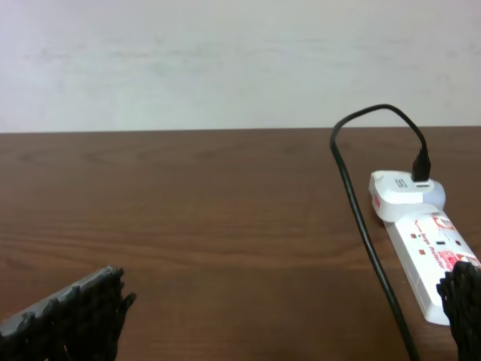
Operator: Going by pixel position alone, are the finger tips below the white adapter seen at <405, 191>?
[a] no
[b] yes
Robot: [b]
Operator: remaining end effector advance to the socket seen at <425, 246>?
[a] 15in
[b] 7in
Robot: [b]
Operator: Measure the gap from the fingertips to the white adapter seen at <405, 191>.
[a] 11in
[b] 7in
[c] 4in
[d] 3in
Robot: [a]
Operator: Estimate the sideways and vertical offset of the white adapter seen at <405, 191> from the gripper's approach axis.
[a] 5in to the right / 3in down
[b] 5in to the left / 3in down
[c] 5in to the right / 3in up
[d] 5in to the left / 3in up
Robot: [a]
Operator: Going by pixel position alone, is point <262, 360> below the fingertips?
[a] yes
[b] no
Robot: [a]
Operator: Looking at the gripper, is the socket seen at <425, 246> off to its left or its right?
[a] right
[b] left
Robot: [a]
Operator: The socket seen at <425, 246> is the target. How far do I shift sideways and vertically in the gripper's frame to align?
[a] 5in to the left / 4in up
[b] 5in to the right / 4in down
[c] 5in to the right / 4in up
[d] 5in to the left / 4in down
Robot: [b]
